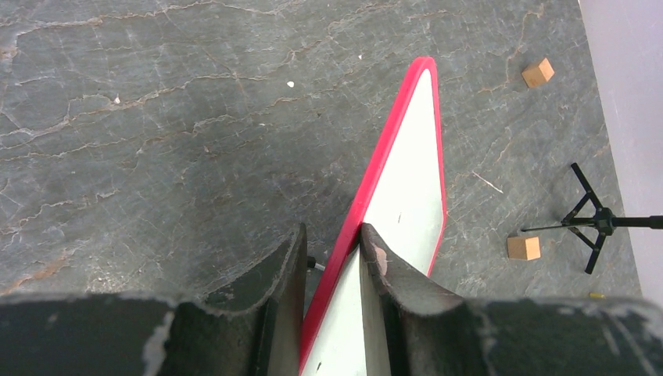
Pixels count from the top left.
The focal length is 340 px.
What is the true 3D distance from the point at x=481, y=153 to the board at x=410, y=180? Answer in centimetres. A rough figure will do. around 33 centimetres
How far away does the board at x=410, y=180 sit from the point where this was shot? Answer in centimetres. A rough figure will do. around 20 centimetres
between the point at x=456, y=59 and the point at x=390, y=334 which is further from camera the point at x=456, y=59
At what distance from the camera does the point at x=346, y=239 appear? Answer in centimetres. A rough figure will do. around 14 centimetres
How far is the point at x=30, y=233 from me, looking through this camera? Answer in centimetres. A rough figure will do. around 25 centimetres
Say the depth of the point at x=481, y=153. Answer in centimetres. A rough figure will do. around 48 centimetres
Of the point at x=272, y=319 and the point at x=551, y=245, which sits deeper in the scene? the point at x=551, y=245
